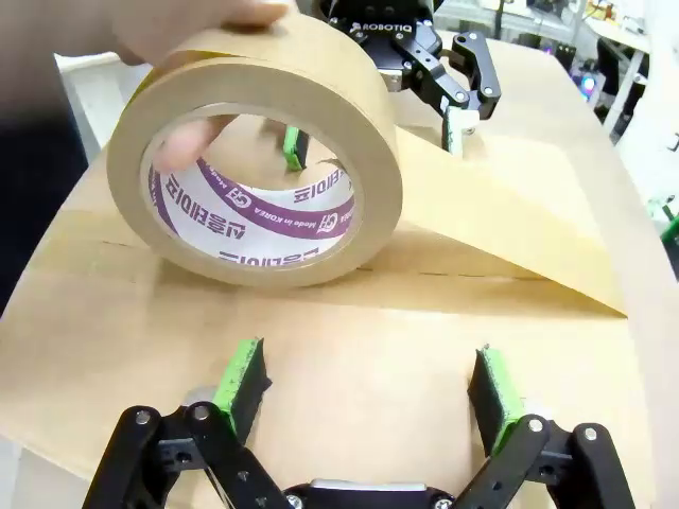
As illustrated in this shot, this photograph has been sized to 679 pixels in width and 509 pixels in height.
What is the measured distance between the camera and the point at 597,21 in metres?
1.032

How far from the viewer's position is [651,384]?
9.28 inches

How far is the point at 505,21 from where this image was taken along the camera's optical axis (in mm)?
1124

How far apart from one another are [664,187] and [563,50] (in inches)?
39.85

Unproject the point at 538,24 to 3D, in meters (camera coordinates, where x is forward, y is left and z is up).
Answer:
(1.097, -0.735, 0.870)

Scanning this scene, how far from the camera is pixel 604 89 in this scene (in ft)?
4.933

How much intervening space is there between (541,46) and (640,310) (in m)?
1.493

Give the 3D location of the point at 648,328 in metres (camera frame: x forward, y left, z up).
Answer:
(0.268, -0.284, -0.062)

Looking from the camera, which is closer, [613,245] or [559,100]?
[613,245]

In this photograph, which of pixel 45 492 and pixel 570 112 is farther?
pixel 570 112

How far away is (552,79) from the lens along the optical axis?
525 millimetres

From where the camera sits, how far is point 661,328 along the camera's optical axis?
0.266m

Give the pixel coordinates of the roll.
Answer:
(255, 159)

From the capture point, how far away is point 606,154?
41.0 centimetres

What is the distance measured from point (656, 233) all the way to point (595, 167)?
114 millimetres

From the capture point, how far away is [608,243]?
32.5 cm

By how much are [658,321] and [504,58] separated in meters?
0.500
